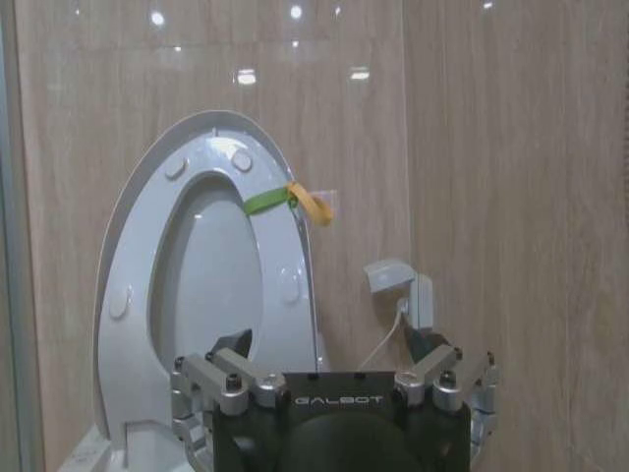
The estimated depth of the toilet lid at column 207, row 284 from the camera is 62 centimeters.
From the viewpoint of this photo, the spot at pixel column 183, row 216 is 62 centimeters away.
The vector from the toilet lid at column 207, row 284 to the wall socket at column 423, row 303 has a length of 51 centimeters.
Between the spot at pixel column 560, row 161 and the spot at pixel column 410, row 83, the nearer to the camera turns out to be the spot at pixel column 560, row 161.
